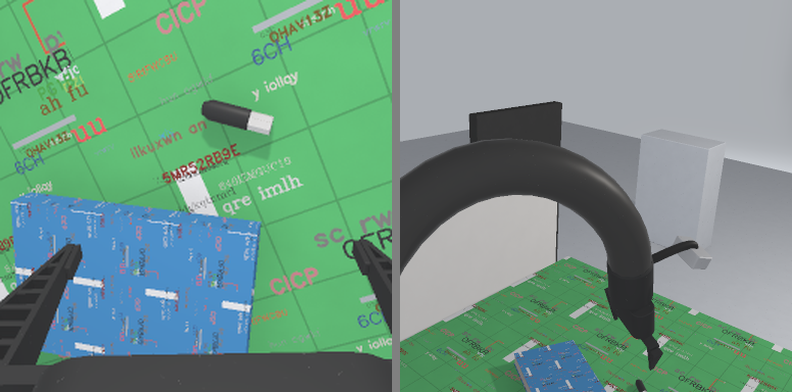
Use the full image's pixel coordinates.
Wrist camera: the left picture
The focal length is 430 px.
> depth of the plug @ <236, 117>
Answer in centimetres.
27.7 cm
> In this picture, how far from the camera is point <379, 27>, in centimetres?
25.5 cm
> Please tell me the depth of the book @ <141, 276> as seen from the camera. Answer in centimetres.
31.3 cm
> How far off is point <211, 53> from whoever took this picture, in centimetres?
28.3 cm
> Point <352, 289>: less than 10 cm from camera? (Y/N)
N
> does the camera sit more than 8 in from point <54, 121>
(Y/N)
Y
